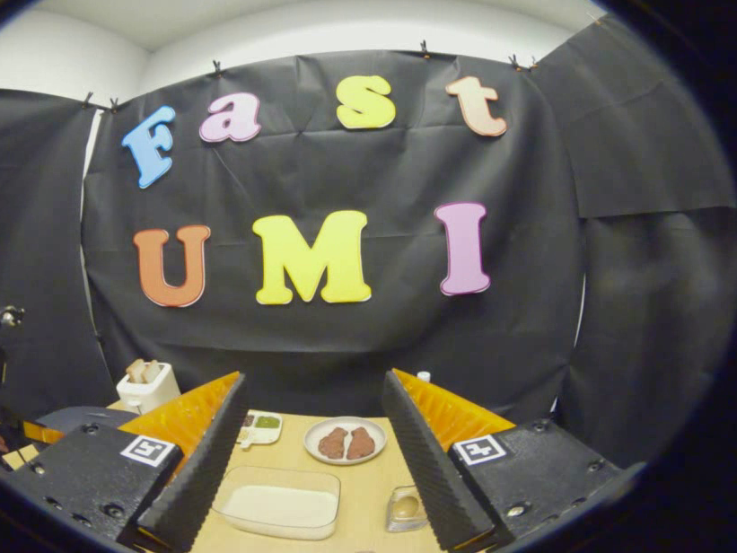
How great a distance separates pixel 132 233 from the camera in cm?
73.7

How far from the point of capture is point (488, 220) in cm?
83.4

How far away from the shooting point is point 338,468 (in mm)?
506

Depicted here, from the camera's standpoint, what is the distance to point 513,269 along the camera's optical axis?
0.838 meters

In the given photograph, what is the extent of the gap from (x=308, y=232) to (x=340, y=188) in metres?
0.184

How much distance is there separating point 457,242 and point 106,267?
1183 millimetres

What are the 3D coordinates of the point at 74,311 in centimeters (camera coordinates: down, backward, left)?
(17.1, -64.7, 106.4)

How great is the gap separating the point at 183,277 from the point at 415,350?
77.4 centimetres

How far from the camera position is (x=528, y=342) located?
0.840m

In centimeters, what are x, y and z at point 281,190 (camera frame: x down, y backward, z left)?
(-29.8, -82.0, 25.9)

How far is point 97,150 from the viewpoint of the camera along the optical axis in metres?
0.640

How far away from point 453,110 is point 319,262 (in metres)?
0.758

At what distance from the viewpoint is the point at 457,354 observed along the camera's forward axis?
33.74 inches

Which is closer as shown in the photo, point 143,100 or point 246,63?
point 143,100

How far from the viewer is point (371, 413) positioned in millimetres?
867

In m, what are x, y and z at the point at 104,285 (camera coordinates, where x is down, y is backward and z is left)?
(0.052, -0.698, 0.905)

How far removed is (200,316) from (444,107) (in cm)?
115.4

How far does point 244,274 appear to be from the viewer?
817 millimetres

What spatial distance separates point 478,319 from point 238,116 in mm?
1097
